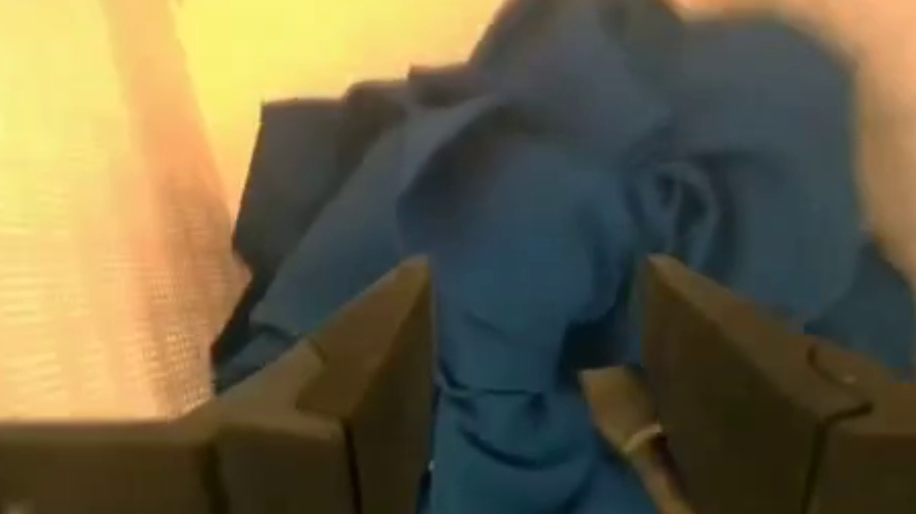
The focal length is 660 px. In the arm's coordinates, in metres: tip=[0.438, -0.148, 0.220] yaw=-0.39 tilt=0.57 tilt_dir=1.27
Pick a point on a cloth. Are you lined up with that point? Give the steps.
Cloth: pixel (627, 162)
Going straight down, the gripper lands at: (511, 304)
Error right in the picture ≈ 0.038 m
Error up in the picture ≈ 0.045 m
Picture right, in the arm's axes = (cos(yaw), sin(yaw)) = (cos(-0.39), sin(-0.39)) = (0.925, -0.380)
Picture up, in the arm's axes = (-sin(yaw), cos(yaw)) = (0.380, 0.925)
Move = error right × picture right + error up × picture up = 0.038 × (0.925, -0.380) + 0.045 × (0.380, 0.925) = (0.052, 0.027) m
New position = tip + move = (0.438, -0.148) + (0.052, 0.027) = (0.490, -0.121) m
Distance to move = √(0.052² + 0.027²) = 0.059 m
Lined up (within 0.02 m)? 0.059 ≥ 0.02, so no
